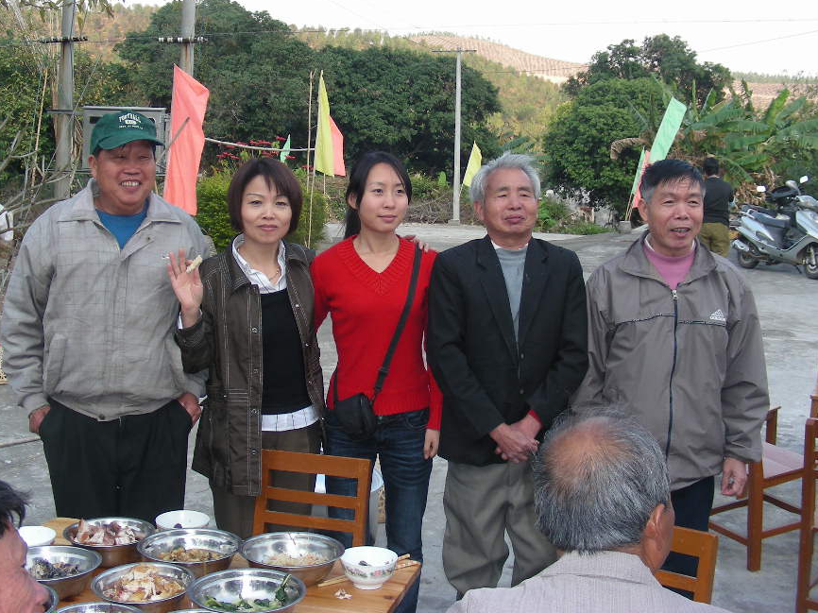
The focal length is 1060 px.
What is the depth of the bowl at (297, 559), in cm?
224.5
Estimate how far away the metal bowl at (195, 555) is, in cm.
224.5
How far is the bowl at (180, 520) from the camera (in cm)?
239.5
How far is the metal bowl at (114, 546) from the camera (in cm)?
231.4
